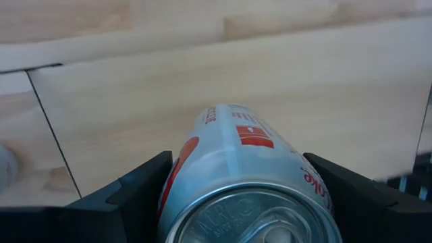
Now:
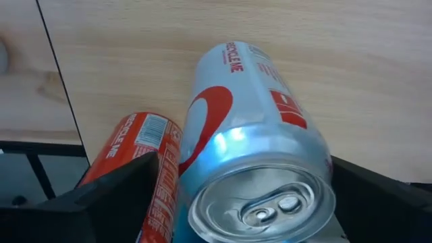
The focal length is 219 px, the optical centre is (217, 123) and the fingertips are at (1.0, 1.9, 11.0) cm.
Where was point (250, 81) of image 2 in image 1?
[219, 125]
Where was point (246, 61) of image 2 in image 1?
[221, 114]
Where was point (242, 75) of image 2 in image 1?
[213, 123]
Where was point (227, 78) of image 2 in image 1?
[201, 129]
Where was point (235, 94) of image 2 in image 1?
[201, 137]
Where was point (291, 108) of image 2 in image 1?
[256, 134]
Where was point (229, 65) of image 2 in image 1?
[205, 120]
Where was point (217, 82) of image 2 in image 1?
[194, 135]
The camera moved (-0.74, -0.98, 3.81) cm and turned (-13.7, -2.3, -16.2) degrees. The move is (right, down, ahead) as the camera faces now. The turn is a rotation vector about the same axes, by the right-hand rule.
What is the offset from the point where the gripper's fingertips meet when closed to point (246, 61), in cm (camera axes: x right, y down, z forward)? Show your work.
Same point in image 1: (221, 114)
Lens distortion: small
With the camera's turn undone = (221, 114) rotated by (13.7, 2.3, 16.2) degrees = (240, 63)
Parallax in x = 240 - 246 = -6 px, too small to triangulate
Estimated depth ≈ 12.5 cm
Right of the camera = (x - centre x) × depth / focal length = (246 - 217) × 12.5 / 219 = 1.7 cm
Down from the camera = (y - centre y) × depth / focal length = (61 - 123) × 12.5 / 219 = -3.5 cm
From the fingertips = (right, down, depth) - fingertips = (1.7, -3.5, 12.5) - (1.0, 1.9, 11.0) = (0.7, -5.4, 1.5) cm
Would the fingertips close on that exact spot? no
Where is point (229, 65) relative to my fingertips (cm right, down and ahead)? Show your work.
Same point in image 1: (205, 120)
Lens distortion: small, but the shift is too small to rely on once the turn is undone
Estimated depth ≈ 12.4 cm
Right of the camera = (x - centre x) × depth / focal length = (229 - 217) × 12.4 / 219 = 0.7 cm
Down from the camera = (y - centre y) × depth / focal length = (65 - 123) × 12.4 / 219 = -3.3 cm
From the fingertips = (right, down, depth) - fingertips = (0.7, -3.3, 12.4) - (1.0, 1.9, 11.0) = (-0.3, -5.2, 1.4) cm
Would the fingertips close on that exact spot? no
